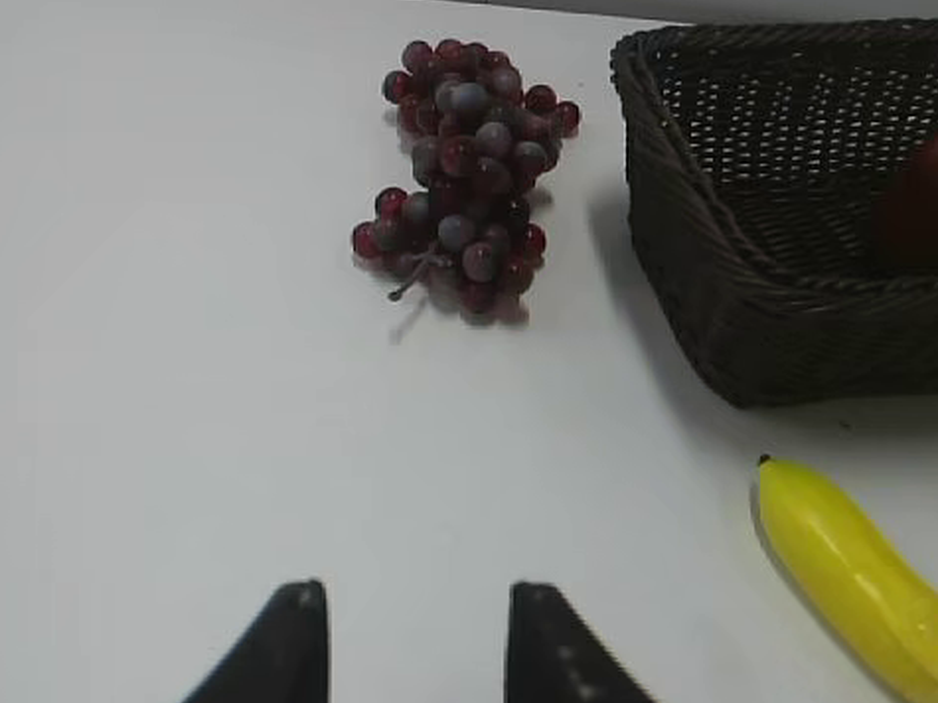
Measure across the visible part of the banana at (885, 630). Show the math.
True size ≈ 3.8 cm
Endpoints: (858, 661), (928, 583)
Apparent size = sqrt((928 - 858)^2 + (661 - 583)^2) = 105 px
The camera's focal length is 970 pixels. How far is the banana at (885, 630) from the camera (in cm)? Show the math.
Distance = focal length * true size / apparent size = 970 * 3.8 / 105 = 35.1 cm
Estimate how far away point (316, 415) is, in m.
0.42
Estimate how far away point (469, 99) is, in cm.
46.5
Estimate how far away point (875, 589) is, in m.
0.36
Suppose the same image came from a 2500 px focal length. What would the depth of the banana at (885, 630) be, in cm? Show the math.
Distance = focal length * true size / apparent size = 2500 * 3.8 / 105 = 90.5 cm
